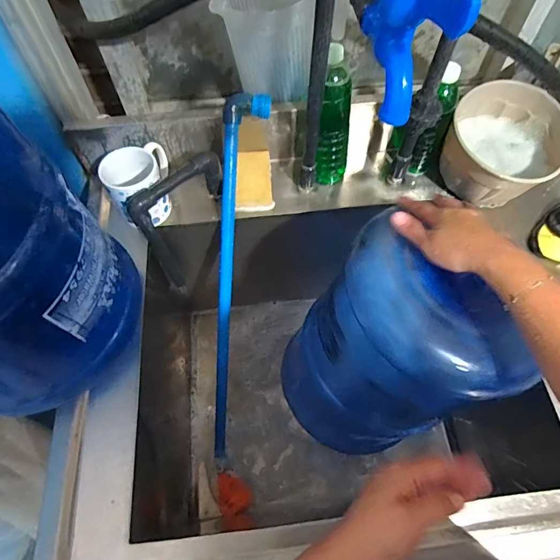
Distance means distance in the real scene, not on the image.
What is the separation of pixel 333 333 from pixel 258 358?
0.396 metres

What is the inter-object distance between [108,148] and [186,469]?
1.928 feet

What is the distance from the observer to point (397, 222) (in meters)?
0.439

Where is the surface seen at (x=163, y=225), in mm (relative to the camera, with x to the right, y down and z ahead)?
(-185, -87, 624)

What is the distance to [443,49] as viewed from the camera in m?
0.451

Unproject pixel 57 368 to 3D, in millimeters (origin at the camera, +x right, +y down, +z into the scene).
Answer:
(-254, 100, 447)

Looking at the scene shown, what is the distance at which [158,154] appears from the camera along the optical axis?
0.623 metres

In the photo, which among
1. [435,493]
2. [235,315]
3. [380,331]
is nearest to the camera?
[435,493]

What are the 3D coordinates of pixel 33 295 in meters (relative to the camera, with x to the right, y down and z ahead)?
(-0.213, 0.014, 0.340)

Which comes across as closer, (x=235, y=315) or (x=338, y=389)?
(x=338, y=389)

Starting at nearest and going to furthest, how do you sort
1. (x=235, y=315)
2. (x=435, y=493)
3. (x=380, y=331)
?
(x=435, y=493)
(x=380, y=331)
(x=235, y=315)

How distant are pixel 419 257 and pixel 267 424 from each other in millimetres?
522

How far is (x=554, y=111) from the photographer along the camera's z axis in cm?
57.9

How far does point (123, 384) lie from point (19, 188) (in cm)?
26.7

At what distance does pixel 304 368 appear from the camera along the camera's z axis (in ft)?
1.932

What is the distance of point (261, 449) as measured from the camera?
0.785 m

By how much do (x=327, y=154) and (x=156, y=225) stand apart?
0.940 feet

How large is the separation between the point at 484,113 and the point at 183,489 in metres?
0.835

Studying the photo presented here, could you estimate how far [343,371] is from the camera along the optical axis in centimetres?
49.5

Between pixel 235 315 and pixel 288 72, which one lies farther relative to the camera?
pixel 235 315

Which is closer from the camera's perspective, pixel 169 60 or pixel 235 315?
pixel 169 60

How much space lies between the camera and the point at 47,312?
36.2cm

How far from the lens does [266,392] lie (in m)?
0.827
